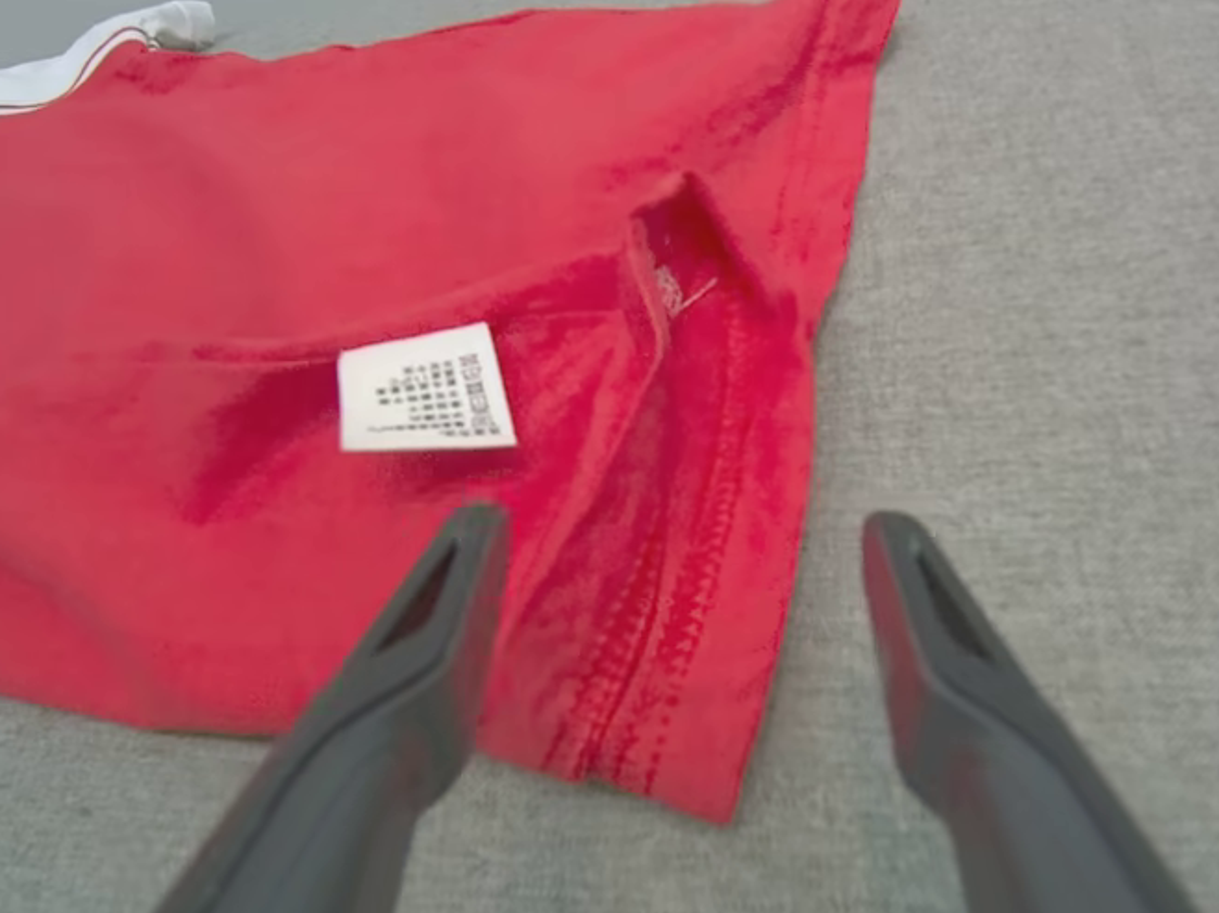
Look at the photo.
Horizontal centring requires the garment at 2,486 to move toward the right.
To get the small white care label at 423,402 to the position of the garment at 2,486, move it in camera terms 94 mm to the left, 15 mm down and 26 mm forward.
